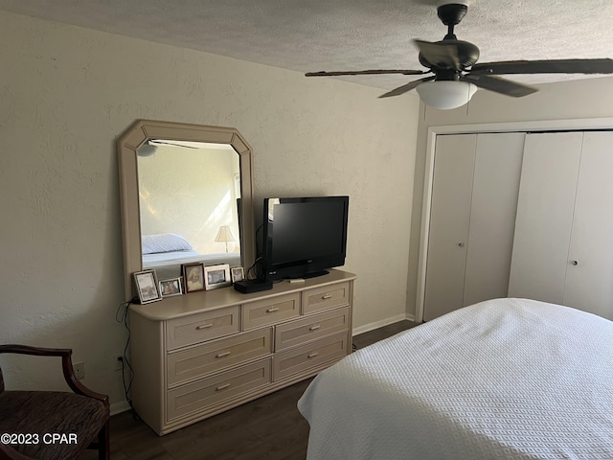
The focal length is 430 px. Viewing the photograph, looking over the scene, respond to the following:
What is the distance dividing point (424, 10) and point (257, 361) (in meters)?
2.35

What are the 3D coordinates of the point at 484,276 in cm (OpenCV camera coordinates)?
(173, 45, 417)

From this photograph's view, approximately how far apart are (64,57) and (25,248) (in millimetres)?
1086

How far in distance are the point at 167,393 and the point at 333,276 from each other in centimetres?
154

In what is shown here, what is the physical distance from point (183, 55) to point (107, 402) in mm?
2125

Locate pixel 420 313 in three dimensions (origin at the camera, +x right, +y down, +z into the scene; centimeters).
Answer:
(123, 91, 465)

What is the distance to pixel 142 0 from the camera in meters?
1.98

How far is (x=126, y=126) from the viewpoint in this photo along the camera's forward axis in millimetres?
2635

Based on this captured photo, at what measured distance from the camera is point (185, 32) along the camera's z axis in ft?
8.02

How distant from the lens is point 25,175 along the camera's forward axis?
91.6 inches

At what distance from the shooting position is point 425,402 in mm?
1708

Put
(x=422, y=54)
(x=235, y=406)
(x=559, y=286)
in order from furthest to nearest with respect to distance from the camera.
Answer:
1. (x=559, y=286)
2. (x=235, y=406)
3. (x=422, y=54)

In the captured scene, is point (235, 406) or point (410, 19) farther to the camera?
point (235, 406)

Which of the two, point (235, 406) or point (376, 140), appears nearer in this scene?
point (235, 406)

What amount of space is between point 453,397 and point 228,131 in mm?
2232

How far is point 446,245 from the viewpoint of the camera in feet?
14.4

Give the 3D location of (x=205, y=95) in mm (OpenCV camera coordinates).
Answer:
(-695, -926, 2943)

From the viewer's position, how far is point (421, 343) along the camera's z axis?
2.25 m

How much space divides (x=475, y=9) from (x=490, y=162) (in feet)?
7.55

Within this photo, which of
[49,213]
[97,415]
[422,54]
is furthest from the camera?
[49,213]

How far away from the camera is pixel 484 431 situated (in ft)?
5.04

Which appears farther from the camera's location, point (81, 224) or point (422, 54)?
point (81, 224)

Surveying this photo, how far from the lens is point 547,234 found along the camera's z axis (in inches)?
147
